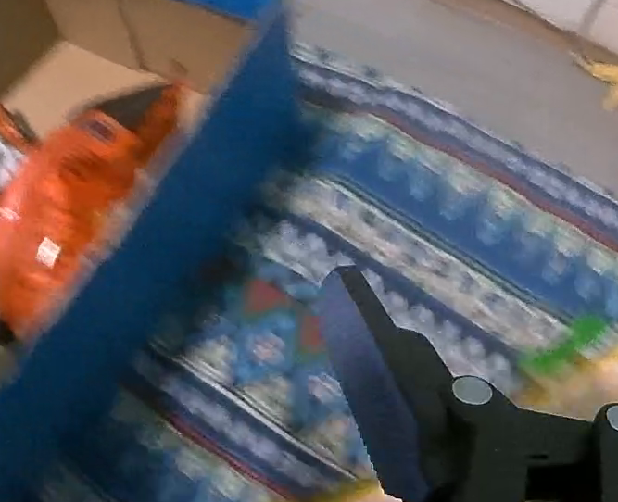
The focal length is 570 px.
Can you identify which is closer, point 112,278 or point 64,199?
point 112,278

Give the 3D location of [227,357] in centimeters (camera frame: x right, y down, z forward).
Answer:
(-3.8, 5.3, 27.9)

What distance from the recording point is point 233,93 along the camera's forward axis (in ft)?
0.783

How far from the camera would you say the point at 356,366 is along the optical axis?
4.06 inches

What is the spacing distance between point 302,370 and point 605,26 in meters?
0.790

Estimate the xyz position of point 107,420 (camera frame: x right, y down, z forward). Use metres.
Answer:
(-0.097, 0.091, 0.273)

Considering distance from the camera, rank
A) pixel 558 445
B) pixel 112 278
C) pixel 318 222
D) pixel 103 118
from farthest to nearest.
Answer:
1. pixel 318 222
2. pixel 103 118
3. pixel 112 278
4. pixel 558 445

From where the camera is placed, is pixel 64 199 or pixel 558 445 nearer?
pixel 558 445

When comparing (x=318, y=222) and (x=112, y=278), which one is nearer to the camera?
(x=112, y=278)

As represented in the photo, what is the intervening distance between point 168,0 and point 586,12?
748mm

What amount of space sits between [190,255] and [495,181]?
0.178 metres

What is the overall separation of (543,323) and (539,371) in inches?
2.30

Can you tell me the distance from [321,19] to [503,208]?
67.0 centimetres

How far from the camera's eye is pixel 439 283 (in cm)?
31.1

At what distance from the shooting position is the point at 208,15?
28.9 cm

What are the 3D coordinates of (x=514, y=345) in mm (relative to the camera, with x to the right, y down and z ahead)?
(116, 55, 303)

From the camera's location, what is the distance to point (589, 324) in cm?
28.7

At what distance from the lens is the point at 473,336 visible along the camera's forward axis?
11.99 inches

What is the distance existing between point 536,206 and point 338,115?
0.134 meters

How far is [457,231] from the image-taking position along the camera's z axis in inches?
12.55

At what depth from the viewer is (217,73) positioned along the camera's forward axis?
0.336m

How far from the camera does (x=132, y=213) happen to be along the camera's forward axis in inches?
8.06

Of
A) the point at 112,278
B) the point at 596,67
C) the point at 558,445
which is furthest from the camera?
the point at 596,67
